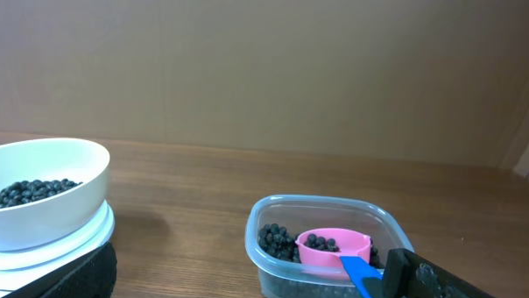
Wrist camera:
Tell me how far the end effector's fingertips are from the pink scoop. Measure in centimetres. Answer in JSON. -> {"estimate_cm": 25.6}
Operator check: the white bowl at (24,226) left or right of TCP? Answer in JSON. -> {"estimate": "left"}
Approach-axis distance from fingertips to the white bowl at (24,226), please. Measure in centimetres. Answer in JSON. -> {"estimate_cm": 13.6}
